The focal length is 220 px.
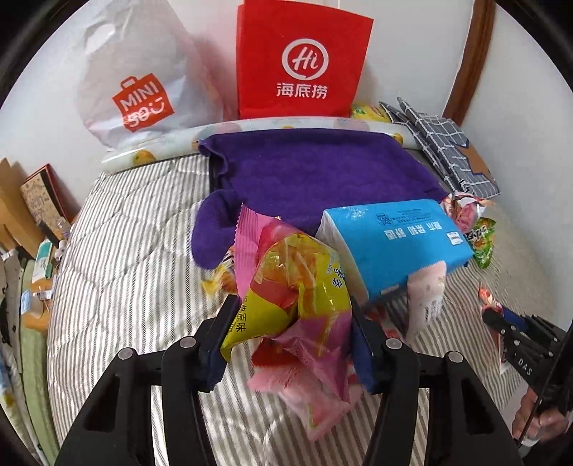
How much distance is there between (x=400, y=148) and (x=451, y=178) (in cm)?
12.7

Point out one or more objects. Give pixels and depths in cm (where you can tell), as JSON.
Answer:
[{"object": "striped bed cover", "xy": [118, 258], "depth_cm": 19.6}, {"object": "blue tissue pack", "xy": [398, 240], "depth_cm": 16.8}, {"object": "pale pink sachet", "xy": [426, 298], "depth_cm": 15.0}, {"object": "red paper bag", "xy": [301, 61], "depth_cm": 28.6}, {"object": "white plastic bag", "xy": [140, 79]}, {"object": "purple towel", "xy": [315, 172], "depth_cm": 30.9}]

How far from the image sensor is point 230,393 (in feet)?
0.45

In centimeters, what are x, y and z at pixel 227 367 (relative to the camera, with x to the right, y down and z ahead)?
(-5.0, 9.9, 15.1)

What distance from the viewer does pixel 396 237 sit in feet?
0.56

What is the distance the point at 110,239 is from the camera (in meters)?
0.21

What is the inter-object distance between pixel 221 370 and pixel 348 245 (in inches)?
4.92

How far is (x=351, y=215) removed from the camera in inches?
7.15

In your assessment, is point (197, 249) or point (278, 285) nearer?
point (278, 285)

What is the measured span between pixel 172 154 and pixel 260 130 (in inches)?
5.85

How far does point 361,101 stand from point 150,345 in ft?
2.10

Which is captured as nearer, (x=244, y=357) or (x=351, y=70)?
(x=244, y=357)

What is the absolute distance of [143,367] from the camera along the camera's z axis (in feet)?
0.20

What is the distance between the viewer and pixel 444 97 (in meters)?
0.47

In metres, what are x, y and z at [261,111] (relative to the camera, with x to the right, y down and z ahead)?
(-0.054, -0.246, 0.355)

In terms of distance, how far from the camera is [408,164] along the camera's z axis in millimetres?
332

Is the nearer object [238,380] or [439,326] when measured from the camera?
[238,380]

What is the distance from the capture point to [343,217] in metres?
0.18
